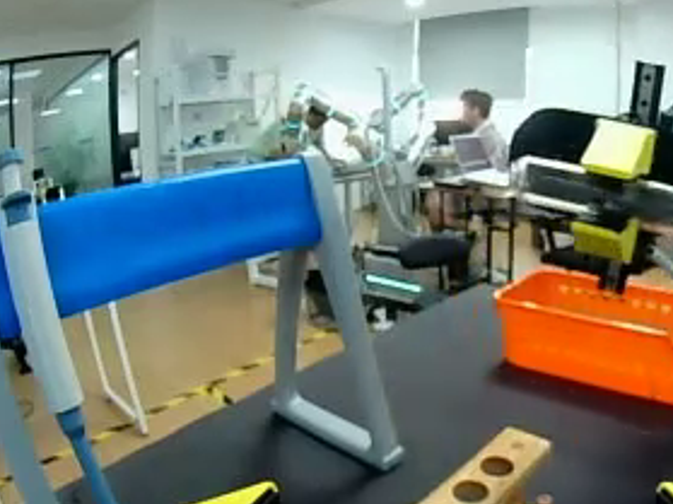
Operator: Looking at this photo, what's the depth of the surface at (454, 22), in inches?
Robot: 226.9 inches
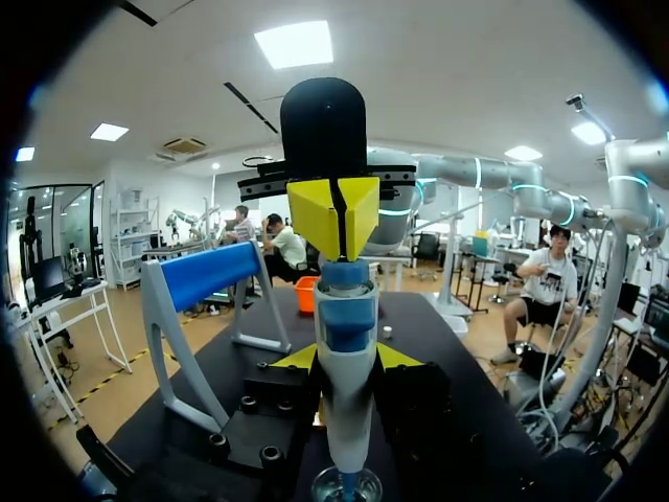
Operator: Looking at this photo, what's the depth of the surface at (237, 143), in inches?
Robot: 137.3 inches
